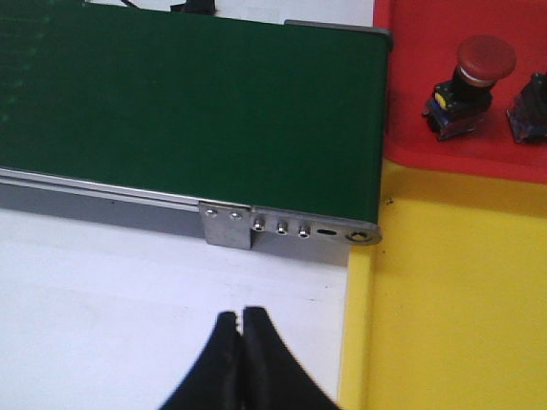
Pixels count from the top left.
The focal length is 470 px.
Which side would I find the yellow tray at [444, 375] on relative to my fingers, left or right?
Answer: Right.
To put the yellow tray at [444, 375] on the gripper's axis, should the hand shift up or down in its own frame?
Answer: Down.
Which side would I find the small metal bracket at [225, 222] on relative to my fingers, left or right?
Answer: Left.
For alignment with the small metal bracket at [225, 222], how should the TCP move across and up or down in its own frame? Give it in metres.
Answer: Left by 0.013 metres, down by 0.039 metres.
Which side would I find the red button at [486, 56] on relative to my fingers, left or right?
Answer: Right.
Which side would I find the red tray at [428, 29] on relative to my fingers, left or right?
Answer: Right.
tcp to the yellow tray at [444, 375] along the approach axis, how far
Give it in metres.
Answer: Approx. 0.154 metres.
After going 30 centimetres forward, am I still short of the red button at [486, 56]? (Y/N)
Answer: N.
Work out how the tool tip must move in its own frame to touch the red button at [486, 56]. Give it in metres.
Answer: Right by 0.159 metres, up by 0.061 metres, forward by 0.234 metres.
